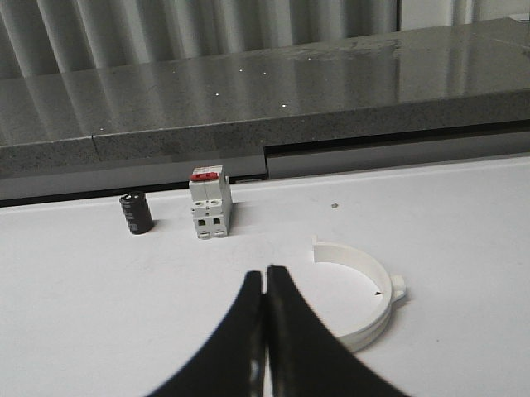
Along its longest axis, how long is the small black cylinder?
Around 5.3 cm
